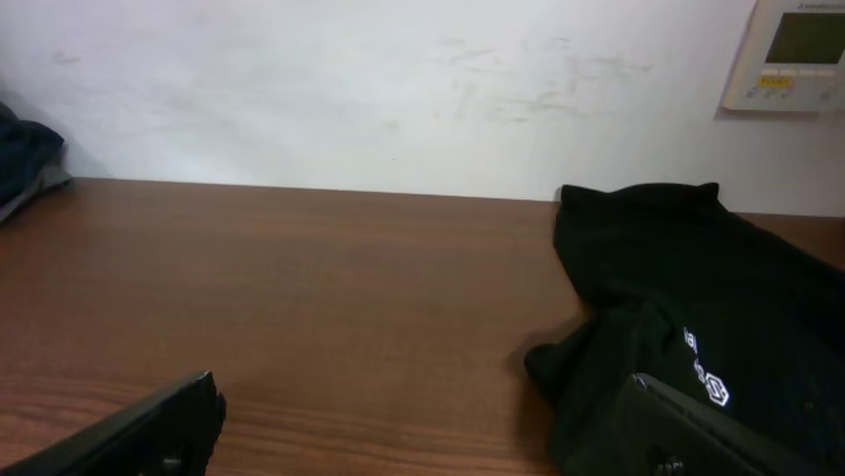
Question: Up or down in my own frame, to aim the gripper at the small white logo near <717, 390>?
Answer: down

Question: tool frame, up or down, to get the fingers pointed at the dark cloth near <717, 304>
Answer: down

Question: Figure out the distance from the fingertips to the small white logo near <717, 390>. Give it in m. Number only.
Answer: 0.31

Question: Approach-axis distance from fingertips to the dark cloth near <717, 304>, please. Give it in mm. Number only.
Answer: 262

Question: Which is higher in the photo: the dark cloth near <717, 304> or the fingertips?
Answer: The dark cloth near <717, 304>.

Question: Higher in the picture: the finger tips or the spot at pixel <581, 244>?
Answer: The spot at pixel <581, 244>.

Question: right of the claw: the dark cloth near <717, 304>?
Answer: Yes.

